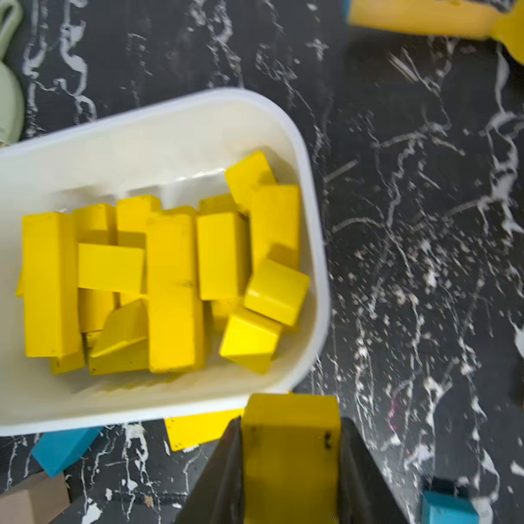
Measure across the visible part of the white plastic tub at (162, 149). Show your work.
Physical size ~ 16.5 cm
Edges: (105, 118), (146, 419)
Apparent size = sqrt((146 - 105)**2 + (419 - 118)**2) = 304 px
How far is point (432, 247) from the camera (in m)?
0.207
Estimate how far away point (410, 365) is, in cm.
20.4
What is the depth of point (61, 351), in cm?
19.5
